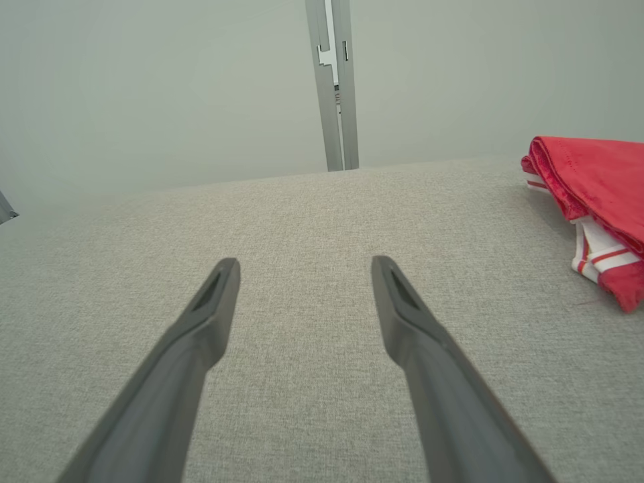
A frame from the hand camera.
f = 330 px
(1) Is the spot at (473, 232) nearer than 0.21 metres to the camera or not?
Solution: no
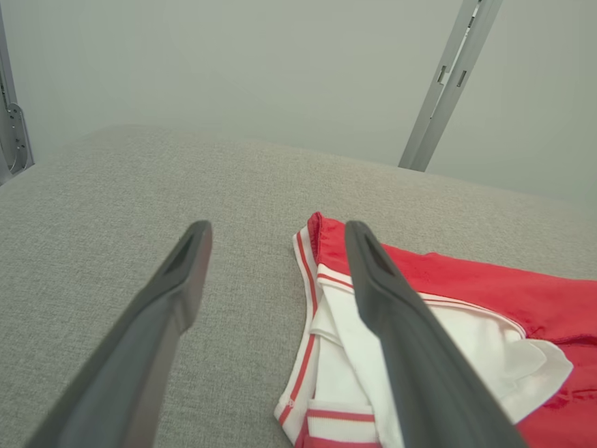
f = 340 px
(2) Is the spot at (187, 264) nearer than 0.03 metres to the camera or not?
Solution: no
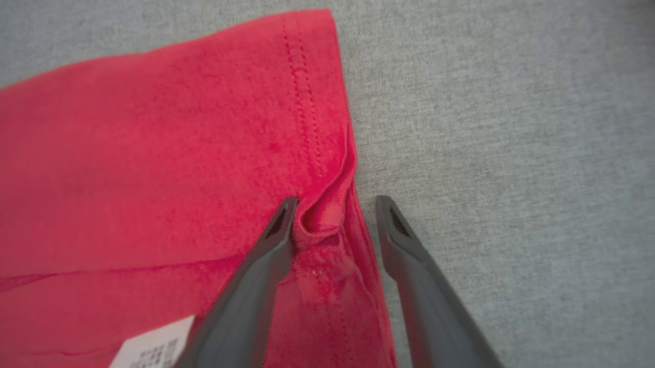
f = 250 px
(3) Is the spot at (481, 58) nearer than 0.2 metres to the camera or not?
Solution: yes
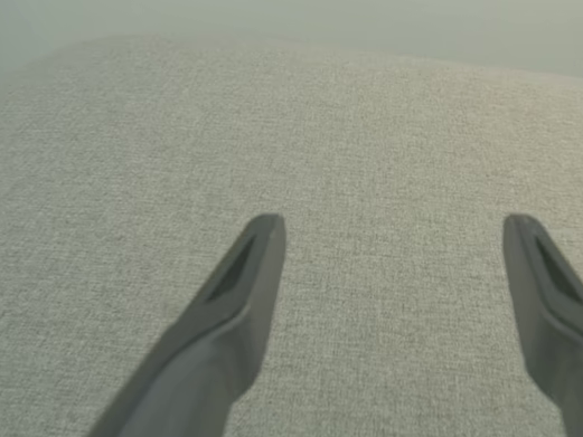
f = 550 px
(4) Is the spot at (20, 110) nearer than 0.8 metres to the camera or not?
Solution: yes
